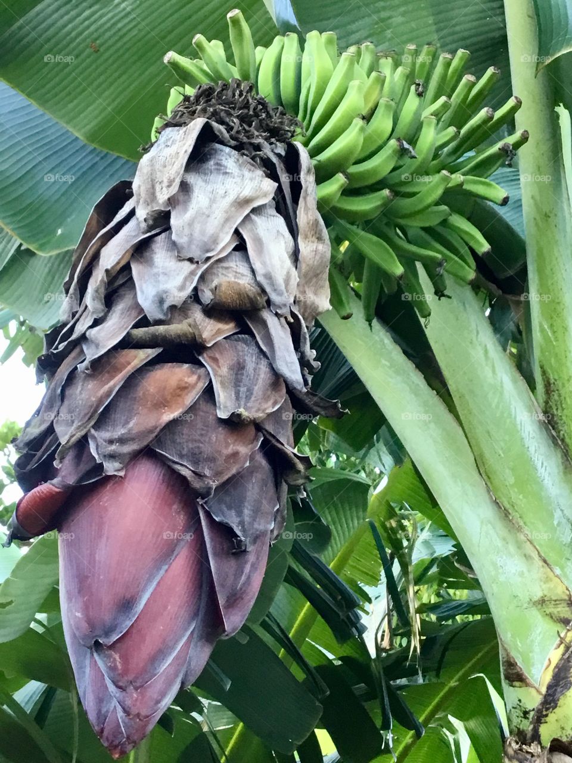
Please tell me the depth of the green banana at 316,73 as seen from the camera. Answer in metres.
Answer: 1.290 metres
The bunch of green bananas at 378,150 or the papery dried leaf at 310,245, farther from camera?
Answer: the bunch of green bananas
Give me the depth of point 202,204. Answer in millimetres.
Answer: 986 millimetres
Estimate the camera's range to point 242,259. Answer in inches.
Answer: 38.5 inches
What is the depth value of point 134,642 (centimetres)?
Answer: 85.3 centimetres
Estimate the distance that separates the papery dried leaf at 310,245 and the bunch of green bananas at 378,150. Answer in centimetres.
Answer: 31.4 centimetres
